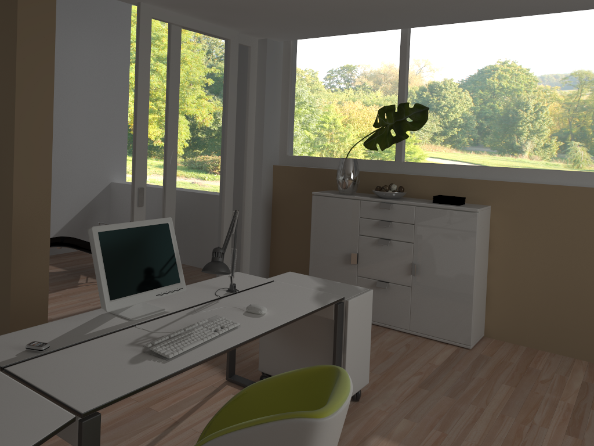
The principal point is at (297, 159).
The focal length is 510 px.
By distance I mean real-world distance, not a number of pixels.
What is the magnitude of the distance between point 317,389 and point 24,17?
2.91 m

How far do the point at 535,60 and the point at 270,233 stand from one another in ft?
10.1

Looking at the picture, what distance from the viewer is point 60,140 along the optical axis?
6525 millimetres

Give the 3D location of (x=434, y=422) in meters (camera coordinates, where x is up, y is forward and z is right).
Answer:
(-1.48, 2.88, 0.77)

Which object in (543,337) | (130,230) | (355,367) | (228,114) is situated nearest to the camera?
(130,230)

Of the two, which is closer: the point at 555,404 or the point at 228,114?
the point at 555,404

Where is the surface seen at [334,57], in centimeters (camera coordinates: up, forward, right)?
(104, 521, 38)

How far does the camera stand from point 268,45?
5.35 m

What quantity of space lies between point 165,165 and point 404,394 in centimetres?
260

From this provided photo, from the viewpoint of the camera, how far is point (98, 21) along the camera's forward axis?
6878 millimetres

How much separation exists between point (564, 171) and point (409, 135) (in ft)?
4.35

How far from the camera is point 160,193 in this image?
173 inches

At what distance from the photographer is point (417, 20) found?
4320 millimetres

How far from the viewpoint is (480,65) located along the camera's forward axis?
4375 mm

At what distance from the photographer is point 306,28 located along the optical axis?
4809 mm

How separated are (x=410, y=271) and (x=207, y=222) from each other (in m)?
1.94

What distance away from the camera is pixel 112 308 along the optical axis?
226 cm

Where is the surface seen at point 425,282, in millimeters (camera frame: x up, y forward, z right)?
(-997, 4151, 1045)

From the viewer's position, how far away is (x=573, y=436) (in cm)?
279

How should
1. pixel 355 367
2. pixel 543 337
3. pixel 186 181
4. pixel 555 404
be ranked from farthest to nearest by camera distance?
1. pixel 186 181
2. pixel 543 337
3. pixel 555 404
4. pixel 355 367

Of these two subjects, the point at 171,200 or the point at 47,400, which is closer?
the point at 47,400

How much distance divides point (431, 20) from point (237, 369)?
3140 mm

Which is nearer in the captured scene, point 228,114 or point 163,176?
point 163,176
